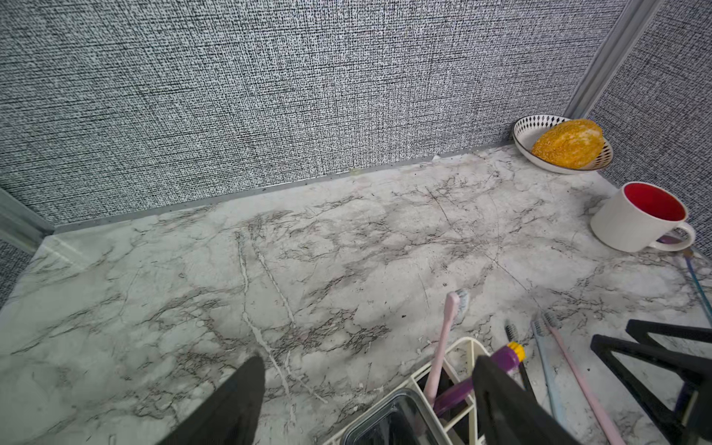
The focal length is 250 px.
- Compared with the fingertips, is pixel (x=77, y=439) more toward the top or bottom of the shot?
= bottom
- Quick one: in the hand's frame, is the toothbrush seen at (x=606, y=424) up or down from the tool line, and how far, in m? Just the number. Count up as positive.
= -0.228
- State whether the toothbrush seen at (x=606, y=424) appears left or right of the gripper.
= right
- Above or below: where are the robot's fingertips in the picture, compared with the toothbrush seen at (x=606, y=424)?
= above
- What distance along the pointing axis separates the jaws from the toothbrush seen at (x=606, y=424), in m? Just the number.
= 0.095
